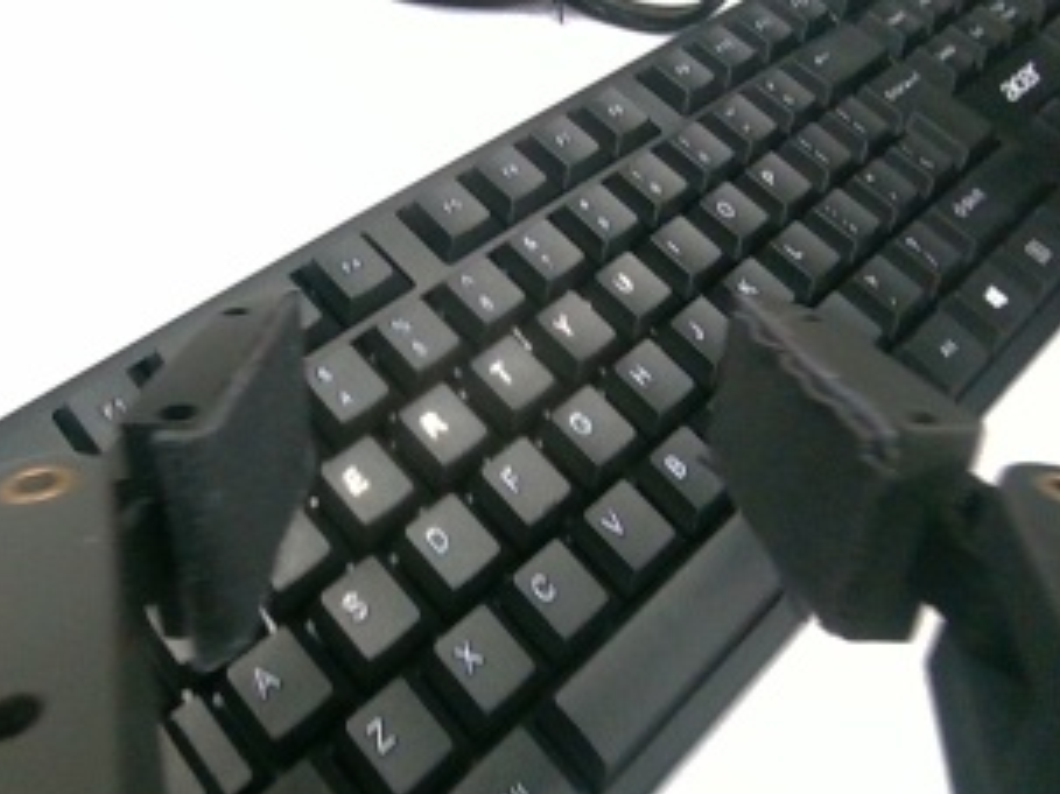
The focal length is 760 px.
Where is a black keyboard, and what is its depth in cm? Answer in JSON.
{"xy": [890, 162], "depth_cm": 20.2}
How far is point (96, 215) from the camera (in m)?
0.189
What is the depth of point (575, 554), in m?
0.143
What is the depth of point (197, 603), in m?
0.082
